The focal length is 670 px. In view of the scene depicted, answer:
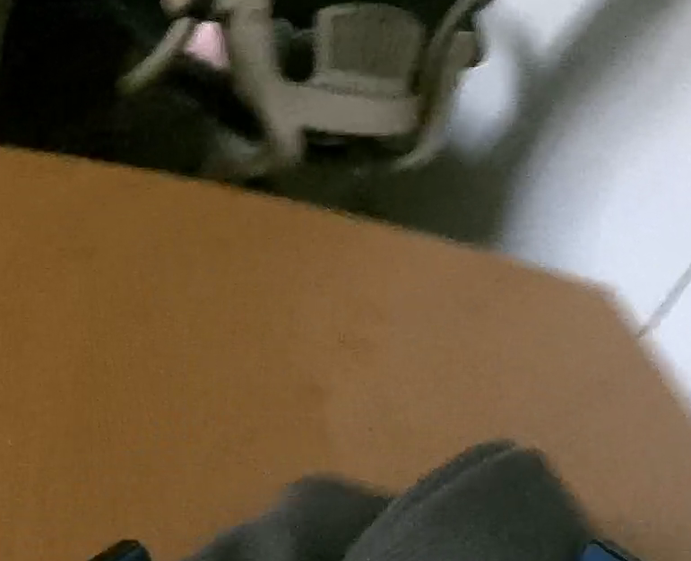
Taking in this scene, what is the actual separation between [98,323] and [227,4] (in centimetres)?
53.0

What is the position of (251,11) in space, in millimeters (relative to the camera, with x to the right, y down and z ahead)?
(-103, -298, 693)

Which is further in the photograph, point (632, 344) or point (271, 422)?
point (632, 344)

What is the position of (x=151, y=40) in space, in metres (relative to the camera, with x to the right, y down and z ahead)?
(-0.236, -0.301, 0.769)

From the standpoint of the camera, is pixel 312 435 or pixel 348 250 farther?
pixel 348 250

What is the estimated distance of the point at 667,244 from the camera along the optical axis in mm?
835

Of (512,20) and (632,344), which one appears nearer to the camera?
(632,344)

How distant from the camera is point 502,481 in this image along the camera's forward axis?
14.2 cm

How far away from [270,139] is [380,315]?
485 millimetres

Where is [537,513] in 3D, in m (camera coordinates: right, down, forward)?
(0.042, 0.050, 0.136)

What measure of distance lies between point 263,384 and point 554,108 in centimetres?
97.4

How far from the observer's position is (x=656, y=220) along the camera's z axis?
33.78 inches

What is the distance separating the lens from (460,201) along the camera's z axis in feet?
4.250

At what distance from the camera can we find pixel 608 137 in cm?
96.4

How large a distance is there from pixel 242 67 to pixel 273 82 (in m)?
0.043

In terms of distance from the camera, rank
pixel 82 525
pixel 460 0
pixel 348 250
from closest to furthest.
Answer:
pixel 82 525 < pixel 348 250 < pixel 460 0

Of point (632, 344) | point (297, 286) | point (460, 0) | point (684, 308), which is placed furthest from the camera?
point (460, 0)

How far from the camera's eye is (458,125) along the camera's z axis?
1339mm

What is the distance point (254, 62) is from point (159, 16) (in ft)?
0.571

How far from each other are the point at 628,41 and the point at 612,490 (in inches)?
34.18

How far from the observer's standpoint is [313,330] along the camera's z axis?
0.962 feet

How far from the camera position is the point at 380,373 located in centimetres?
28.8

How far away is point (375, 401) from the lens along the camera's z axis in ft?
0.892
